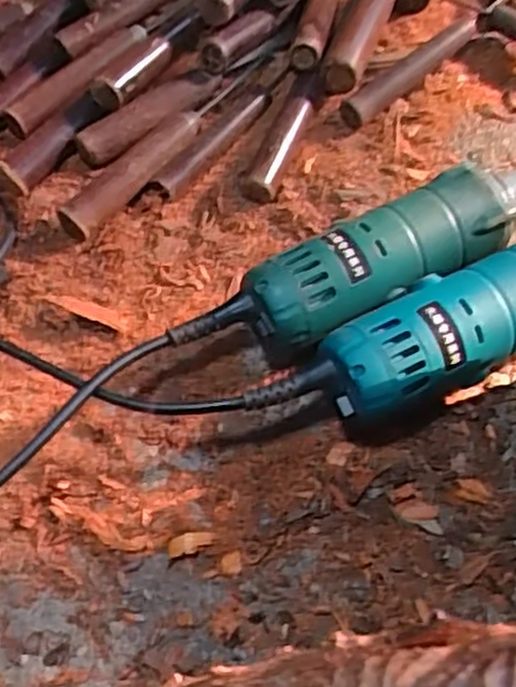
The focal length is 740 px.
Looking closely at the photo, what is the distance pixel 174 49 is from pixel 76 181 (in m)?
0.13

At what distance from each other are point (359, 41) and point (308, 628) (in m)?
0.37

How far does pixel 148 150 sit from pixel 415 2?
0.774ft

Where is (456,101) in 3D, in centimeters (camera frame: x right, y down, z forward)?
(13.5, -16.3, 52.0)

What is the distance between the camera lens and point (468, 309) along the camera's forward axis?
0.37 meters

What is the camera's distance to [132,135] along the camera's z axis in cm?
47.8

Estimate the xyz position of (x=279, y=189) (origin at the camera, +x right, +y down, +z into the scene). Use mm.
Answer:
(14, -96, 472)

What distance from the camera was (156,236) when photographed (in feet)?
1.49

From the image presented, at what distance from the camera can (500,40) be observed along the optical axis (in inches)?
21.17

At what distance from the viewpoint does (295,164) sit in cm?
48.5

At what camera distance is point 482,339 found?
366mm

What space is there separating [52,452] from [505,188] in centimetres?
28.9

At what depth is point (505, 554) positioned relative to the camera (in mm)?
352

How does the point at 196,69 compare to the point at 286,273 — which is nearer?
the point at 286,273

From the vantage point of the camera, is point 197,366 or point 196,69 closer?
point 197,366

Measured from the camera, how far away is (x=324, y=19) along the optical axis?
0.52 m

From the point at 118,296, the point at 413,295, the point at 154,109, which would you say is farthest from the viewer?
the point at 154,109

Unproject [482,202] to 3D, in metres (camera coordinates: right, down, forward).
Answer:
(0.122, -0.076, 0.414)

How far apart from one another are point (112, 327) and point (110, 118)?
14.8 cm

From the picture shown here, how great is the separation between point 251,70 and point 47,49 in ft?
0.45

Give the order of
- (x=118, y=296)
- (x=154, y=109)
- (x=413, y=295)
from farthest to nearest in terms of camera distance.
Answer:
(x=154, y=109)
(x=118, y=296)
(x=413, y=295)

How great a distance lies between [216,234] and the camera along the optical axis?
1.508 ft
